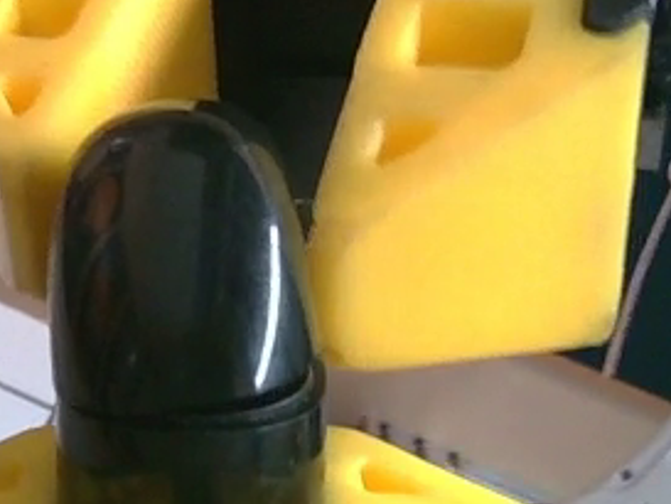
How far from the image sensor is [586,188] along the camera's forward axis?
0.094 metres

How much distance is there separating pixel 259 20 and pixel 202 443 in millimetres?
105

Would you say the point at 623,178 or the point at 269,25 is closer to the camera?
the point at 623,178

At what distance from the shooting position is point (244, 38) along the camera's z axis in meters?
0.156

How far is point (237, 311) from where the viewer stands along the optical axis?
0.067 metres

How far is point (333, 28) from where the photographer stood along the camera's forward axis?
157mm

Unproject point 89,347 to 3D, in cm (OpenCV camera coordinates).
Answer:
(-1.7, 0.7, 6.7)

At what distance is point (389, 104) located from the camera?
9.0cm

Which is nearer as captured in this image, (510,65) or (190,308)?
(190,308)

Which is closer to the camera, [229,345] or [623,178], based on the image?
[229,345]

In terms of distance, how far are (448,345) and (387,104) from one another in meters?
0.023

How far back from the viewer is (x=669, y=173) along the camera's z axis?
73.6cm

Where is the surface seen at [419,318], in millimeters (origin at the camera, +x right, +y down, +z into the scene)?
(7, 6, 90)

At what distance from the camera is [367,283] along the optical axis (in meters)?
0.085

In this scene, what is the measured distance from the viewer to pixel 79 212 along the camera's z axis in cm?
7.1

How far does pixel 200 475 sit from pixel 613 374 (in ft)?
2.514

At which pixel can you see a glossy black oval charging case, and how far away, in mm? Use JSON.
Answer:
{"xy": [183, 281], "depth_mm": 67}

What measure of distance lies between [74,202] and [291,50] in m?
0.094
